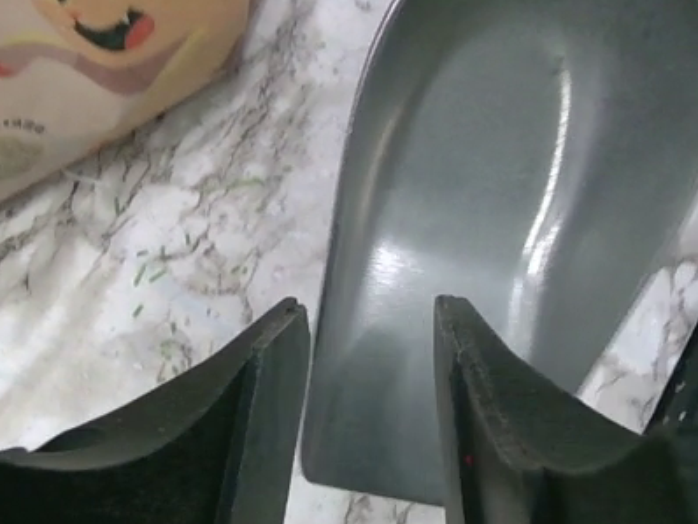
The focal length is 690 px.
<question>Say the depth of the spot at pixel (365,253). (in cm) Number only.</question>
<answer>16.5</answer>
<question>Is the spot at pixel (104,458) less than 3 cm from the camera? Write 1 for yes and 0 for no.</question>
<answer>0</answer>
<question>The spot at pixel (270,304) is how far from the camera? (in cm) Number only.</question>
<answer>33.9</answer>
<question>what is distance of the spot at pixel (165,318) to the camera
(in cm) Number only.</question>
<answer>33.5</answer>
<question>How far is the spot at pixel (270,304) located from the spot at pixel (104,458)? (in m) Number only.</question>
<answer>0.272</answer>
